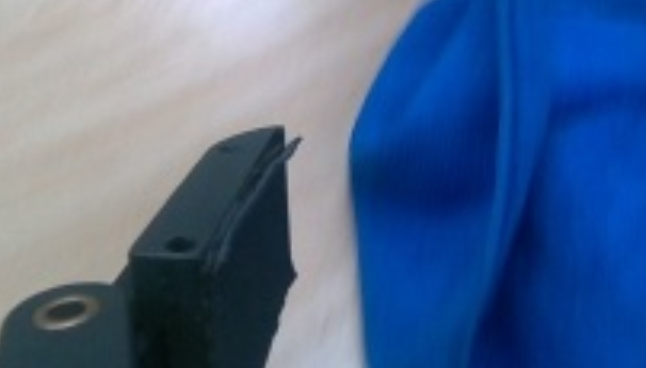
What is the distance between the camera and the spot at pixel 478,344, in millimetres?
165 millimetres
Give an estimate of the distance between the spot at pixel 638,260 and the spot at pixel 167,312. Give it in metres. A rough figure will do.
0.13 metres
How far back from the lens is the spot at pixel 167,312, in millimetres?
73 millimetres
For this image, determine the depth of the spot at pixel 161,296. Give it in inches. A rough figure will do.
3 inches
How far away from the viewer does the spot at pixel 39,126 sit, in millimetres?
225 millimetres
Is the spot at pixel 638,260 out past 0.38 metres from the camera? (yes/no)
No
